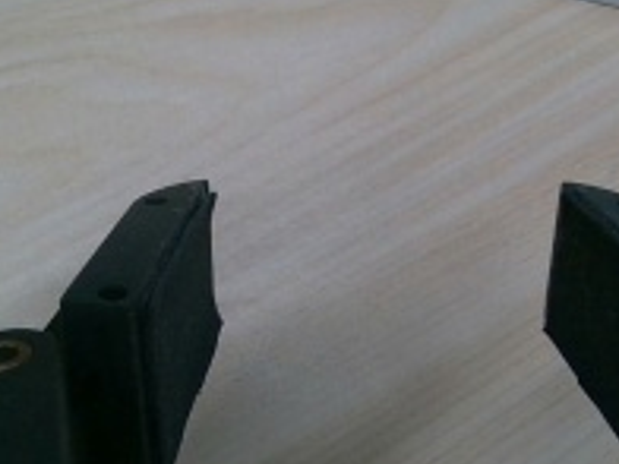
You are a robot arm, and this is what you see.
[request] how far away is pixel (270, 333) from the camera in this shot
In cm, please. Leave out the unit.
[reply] 12.3
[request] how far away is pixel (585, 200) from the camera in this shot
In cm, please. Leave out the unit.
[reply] 9.5
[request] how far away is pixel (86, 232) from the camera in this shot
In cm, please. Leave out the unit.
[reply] 12.9
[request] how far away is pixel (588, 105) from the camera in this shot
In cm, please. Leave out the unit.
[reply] 15.8
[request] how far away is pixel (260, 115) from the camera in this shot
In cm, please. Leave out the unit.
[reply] 14.5
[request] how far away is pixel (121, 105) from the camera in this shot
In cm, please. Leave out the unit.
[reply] 14.3
